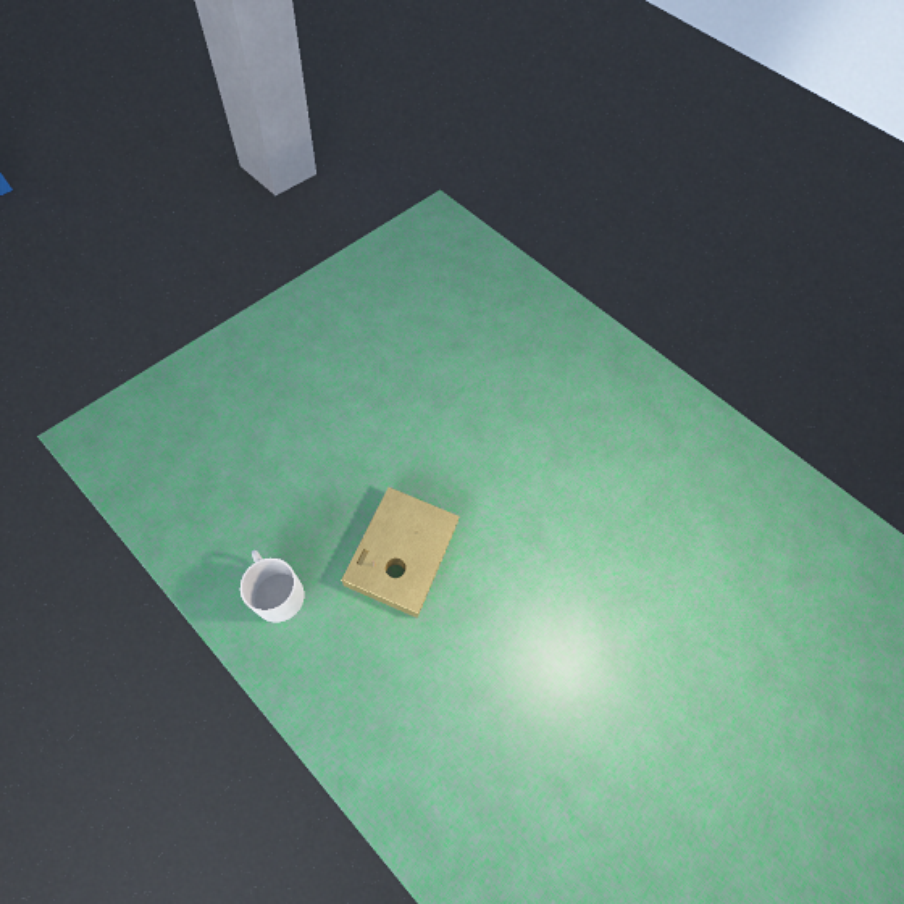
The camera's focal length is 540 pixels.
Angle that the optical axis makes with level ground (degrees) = 63
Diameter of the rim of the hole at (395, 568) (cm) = 4
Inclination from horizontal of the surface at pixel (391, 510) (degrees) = 0
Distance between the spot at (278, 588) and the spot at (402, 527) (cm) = 26
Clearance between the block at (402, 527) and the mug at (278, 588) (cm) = 7
